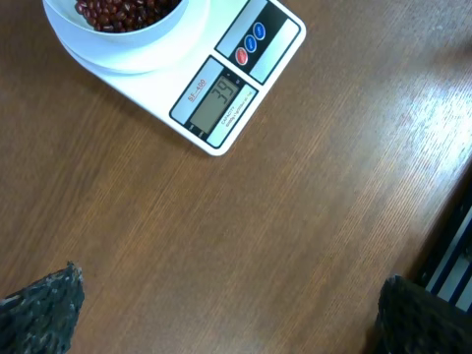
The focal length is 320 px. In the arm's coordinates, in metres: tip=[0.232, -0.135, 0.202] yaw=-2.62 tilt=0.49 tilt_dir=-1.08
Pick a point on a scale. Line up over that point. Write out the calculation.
Scale: pixel (198, 77)
Where the gripper would land: (231, 221)
Offset right in the image ~ -0.032 m
Offset up in the image ~ 0.131 m
Image right, in the arm's axes = (cos(yaw), sin(yaw)) = (cos(-2.62), sin(-2.62)) = (-0.867, -0.498)
Image up, in the arm's axes = (-sin(yaw), cos(yaw)) = (0.498, -0.867)
Move = offset right * image right + offset up * image up = -0.032 * (-0.867, -0.498) + 0.131 * (0.498, -0.867) = (0.093, -0.098) m
New position = tip + move = (0.232, -0.135) + (0.093, -0.098) = (0.325, -0.233) m
Length of the move = sqrt(0.093**2 + (-0.098)**2) = 0.135 m
Lined up to begin with (within 0.02 m)? 0.135 >= 0.02, so no
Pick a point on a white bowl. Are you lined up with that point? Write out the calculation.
White bowl: pixel (139, 38)
Where the gripper would land: (231, 221)
Offset right in the image ~ -0.072 m
Offset up in the image ~ 0.144 m
Image right, in the arm's axes = (cos(yaw), sin(yaw)) = (cos(-2.62), sin(-2.62)) = (-0.867, -0.498)
Image up, in the arm's axes = (-sin(yaw), cos(yaw)) = (0.498, -0.867)
Move = offset right * image right + offset up * image up = -0.072 * (-0.867, -0.498) + 0.144 * (0.498, -0.867) = (0.134, -0.089) m
New position = tip + move = (0.232, -0.135) + (0.134, -0.089) = (0.366, -0.224) m
Length of the move = sqrt(0.134**2 + (-0.089)**2) = 0.161 m
Lined up (within 0.02 m)? 0.161 >= 0.02, so no
